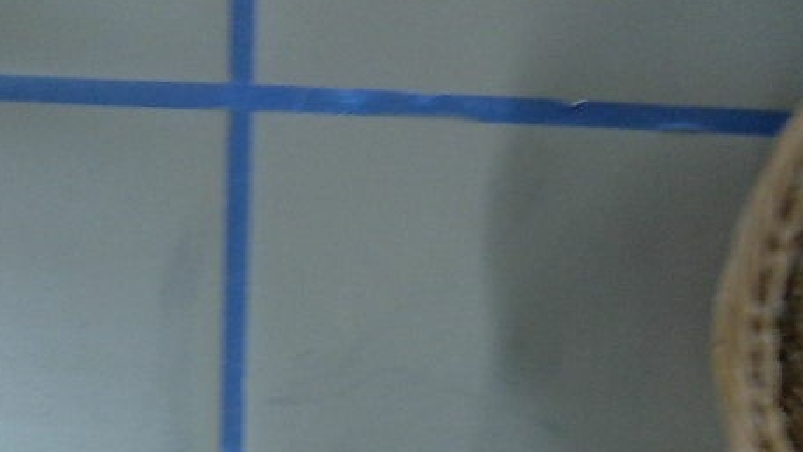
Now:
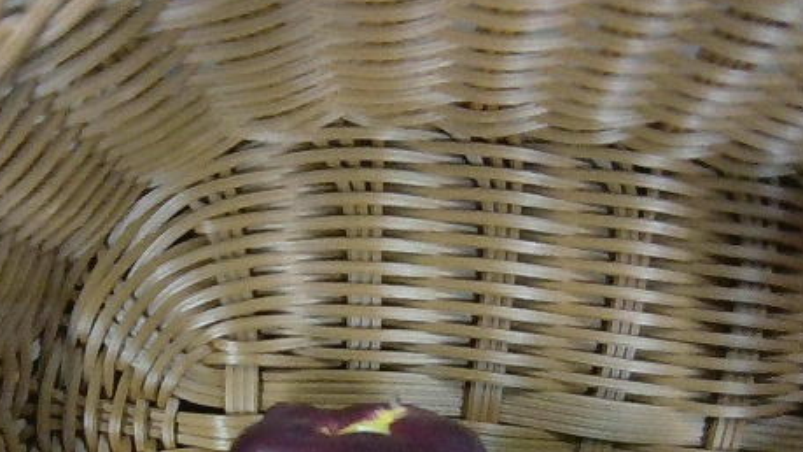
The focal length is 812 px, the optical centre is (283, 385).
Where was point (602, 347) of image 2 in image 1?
out of view
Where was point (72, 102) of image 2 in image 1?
out of view
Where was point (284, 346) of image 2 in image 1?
out of view
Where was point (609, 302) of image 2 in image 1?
out of view
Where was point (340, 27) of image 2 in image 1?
out of view
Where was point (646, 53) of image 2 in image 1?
out of view
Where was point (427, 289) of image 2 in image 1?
out of view
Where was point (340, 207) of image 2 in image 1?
out of view
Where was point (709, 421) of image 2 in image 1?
out of view
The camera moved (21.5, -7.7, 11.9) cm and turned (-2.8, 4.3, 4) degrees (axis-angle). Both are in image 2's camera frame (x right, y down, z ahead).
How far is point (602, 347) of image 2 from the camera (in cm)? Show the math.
Same point in image 1: out of view, so can't triangulate
Depth by eye ~ 21.2 cm
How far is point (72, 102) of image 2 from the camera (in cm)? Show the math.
Same point in image 1: out of view, so can't triangulate
Depth by eye ~ 15.4 cm
